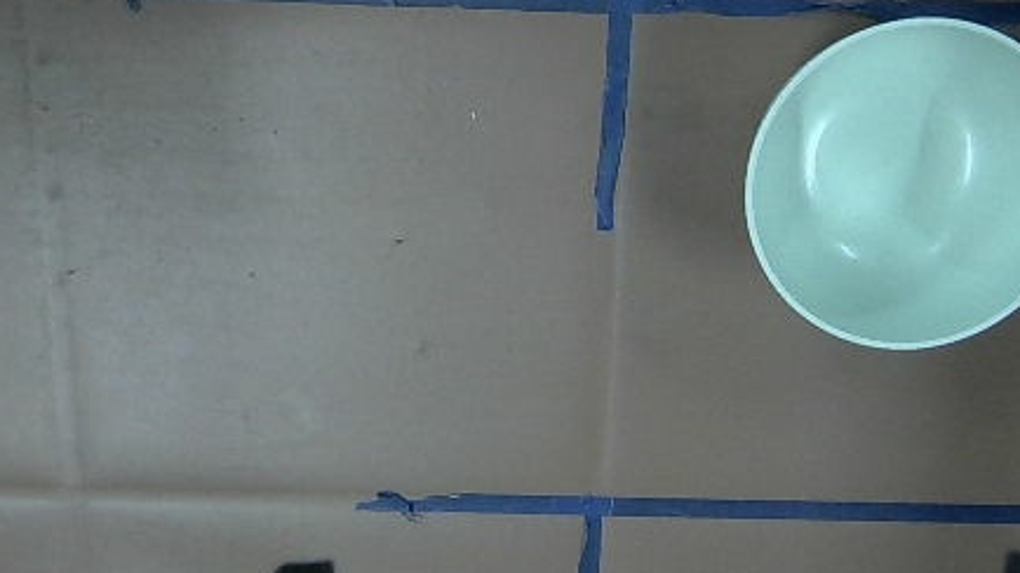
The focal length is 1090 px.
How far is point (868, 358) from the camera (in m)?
0.50
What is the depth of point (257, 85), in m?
0.46
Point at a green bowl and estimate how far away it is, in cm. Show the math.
Pixel: (915, 177)
Endpoints: (915, 19), (915, 348)
Size in the image = 348 - 19 = 329 px
True size ~ 13.4 cm
Distance from the camera = focal length * true size / size in the image = 1090 * 13.4 / 329 = 44.4 cm
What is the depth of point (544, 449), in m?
0.51
